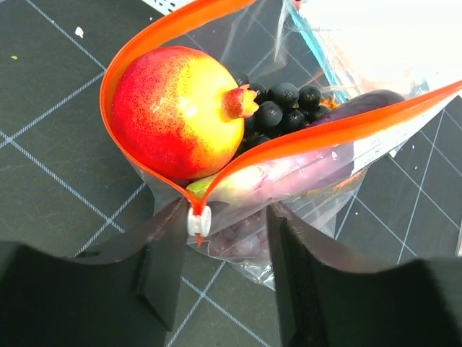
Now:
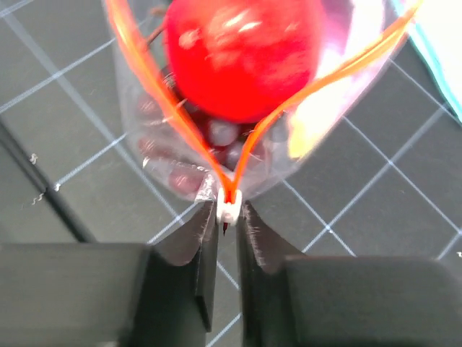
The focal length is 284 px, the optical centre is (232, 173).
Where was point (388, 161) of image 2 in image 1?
hidden
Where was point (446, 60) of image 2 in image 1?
[329, 56]
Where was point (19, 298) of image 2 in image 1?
on the gripper
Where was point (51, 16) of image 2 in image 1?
out of view
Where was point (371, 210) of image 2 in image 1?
hidden
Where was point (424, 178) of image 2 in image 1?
hidden
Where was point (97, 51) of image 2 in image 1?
out of view
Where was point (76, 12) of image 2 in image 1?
out of view
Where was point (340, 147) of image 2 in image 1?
hidden
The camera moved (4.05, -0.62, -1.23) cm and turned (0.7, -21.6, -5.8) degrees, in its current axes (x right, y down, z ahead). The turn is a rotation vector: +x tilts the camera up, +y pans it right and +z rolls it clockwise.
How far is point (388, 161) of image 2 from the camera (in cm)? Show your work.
Same point in image 1: hidden, so can't triangulate
Depth by eye: about 31.8 cm
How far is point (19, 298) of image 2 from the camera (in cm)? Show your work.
Same point in image 1: it moves with the camera, so can't triangulate
Depth by eye: about 3.1 cm
